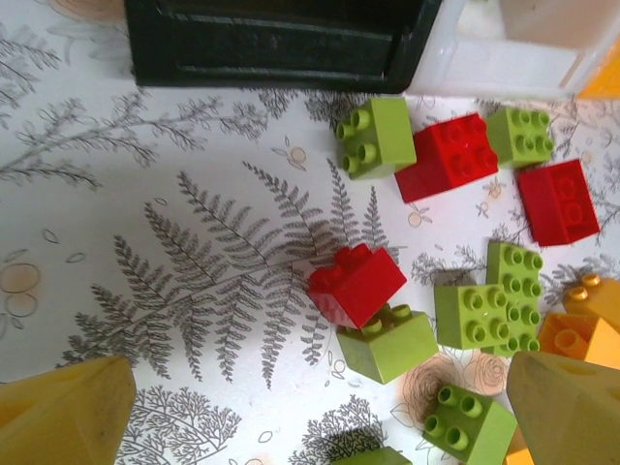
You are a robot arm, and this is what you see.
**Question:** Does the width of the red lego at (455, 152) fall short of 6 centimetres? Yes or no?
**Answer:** Yes

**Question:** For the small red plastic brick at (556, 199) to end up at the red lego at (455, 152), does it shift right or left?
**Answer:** Left

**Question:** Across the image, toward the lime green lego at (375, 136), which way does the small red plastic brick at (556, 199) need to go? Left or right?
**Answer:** Left

